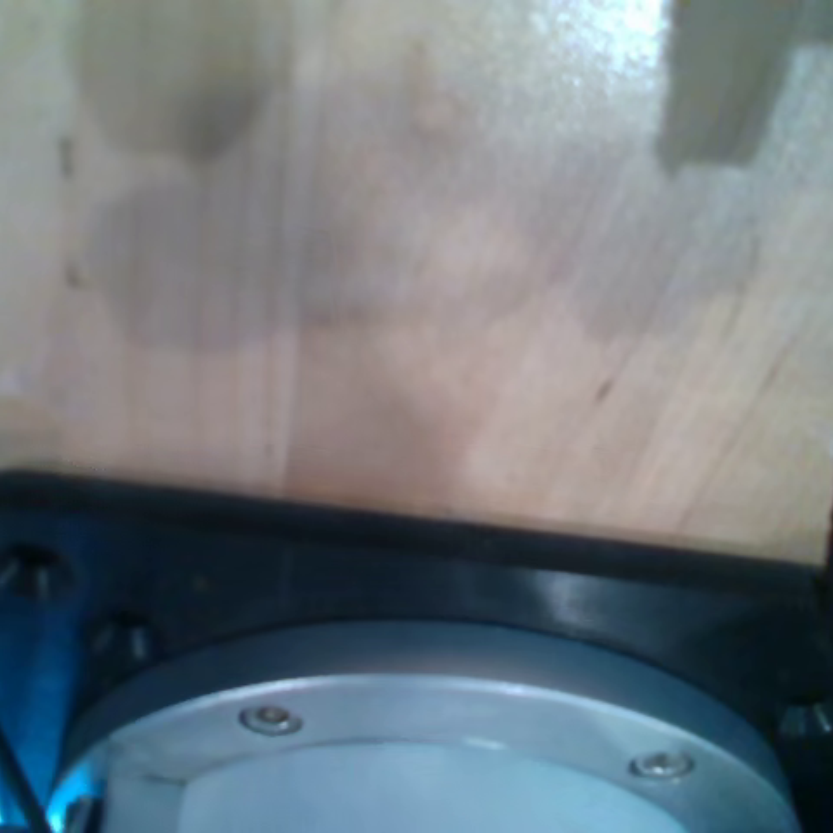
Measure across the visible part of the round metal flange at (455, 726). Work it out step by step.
Real size: about 9.7 cm
Opposite edges: (77, 723), (752, 729)
Apparent size = sqrt((752 - 77)^2 + (729 - 723)^2) = 675 px
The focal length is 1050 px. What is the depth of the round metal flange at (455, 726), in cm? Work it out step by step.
Distance = focal length * real size / apparent size = 1050 * 9.7 / 675 = 15.1 cm
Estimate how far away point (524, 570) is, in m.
0.132
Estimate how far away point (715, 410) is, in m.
0.119
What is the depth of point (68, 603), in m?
0.144
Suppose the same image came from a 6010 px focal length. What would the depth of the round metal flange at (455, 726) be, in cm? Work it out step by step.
Distance = focal length * real size / apparent size = 6010 * 9.7 / 675 = 86.4 cm
